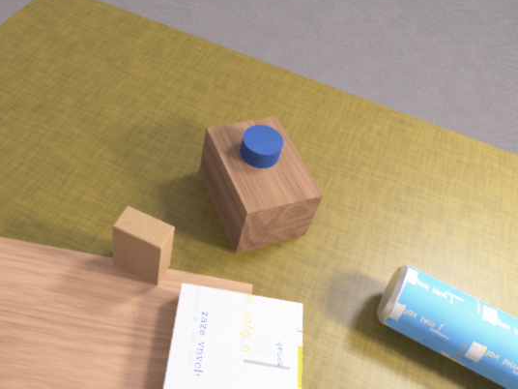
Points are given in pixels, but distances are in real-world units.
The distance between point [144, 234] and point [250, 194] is 9.8 cm.
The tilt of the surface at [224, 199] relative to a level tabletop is 90 deg.
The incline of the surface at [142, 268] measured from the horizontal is 90 deg.
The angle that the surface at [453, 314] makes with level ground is 21 deg.
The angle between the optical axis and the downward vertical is 39 deg.
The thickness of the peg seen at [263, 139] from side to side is 3.6 cm.
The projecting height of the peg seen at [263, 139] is 1.8 cm.
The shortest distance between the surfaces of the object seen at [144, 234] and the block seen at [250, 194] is 6.1 cm.
